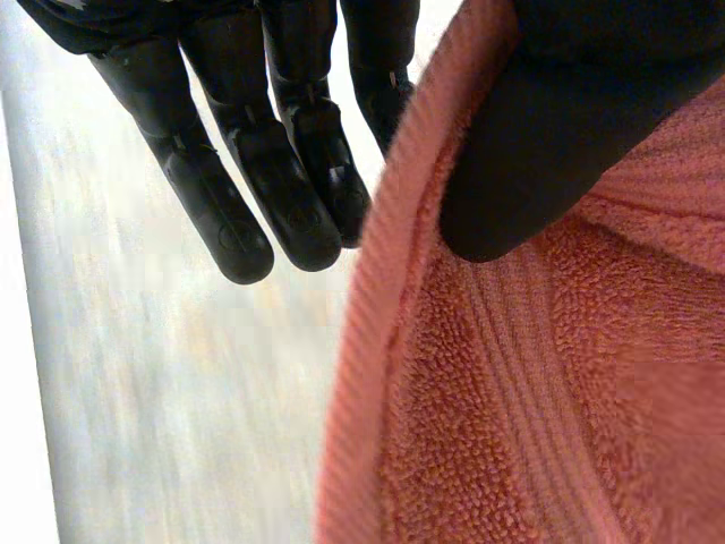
**Taking depth into account, what's the distance between the spot at pixel (230,311) and the spot at pixel (36,305)? I need it in inches. Format: JSON**
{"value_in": 8.8}

**How far is the spot at pixel (205,487) to the spot at pixel (107,269)? I need it in inches. Format: JSON**
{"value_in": 11.1}

**What's the spatial distance between the spot at pixel (224,466) and the spot at pixel (86,387)? I need it in inches. Format: JSON**
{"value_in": 7.1}

